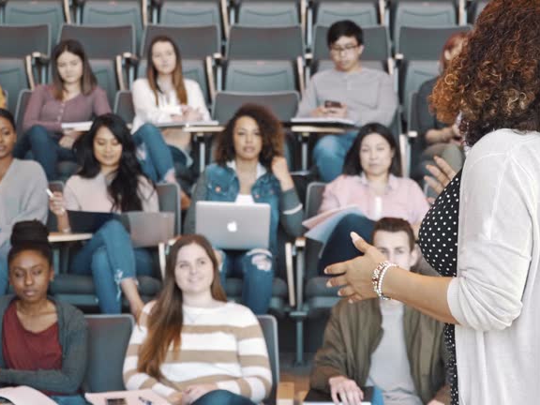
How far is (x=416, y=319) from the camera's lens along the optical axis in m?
3.13

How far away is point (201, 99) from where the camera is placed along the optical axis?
526 centimetres

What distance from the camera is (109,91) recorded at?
19.1 ft

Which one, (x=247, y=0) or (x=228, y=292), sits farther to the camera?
(x=247, y=0)

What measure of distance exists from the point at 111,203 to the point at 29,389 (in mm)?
1400

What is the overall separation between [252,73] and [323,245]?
6.56 feet

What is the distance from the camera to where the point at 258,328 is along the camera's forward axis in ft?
10.9

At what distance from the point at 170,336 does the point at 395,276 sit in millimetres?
1833

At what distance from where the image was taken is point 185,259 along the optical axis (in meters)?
3.43

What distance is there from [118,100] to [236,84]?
70 centimetres

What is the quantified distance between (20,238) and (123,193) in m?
0.55

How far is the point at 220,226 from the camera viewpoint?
13.1ft

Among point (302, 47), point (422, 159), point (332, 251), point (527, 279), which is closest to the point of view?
point (527, 279)

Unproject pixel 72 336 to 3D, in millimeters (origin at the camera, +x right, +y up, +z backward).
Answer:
(-644, -436, -3393)

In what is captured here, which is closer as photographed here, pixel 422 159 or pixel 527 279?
pixel 527 279

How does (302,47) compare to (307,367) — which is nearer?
(307,367)

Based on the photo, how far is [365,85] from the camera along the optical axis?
17.3ft

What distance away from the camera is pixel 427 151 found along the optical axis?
467 centimetres

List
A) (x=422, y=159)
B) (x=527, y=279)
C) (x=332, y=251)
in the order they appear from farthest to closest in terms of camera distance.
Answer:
(x=422, y=159), (x=332, y=251), (x=527, y=279)

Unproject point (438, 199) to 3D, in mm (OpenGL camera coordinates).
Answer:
(269, 5, -1643)

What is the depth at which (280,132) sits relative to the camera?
4.51 m

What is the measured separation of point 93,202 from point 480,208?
10.1 ft

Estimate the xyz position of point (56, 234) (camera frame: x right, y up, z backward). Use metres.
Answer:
(-0.82, -0.12, -3.98)
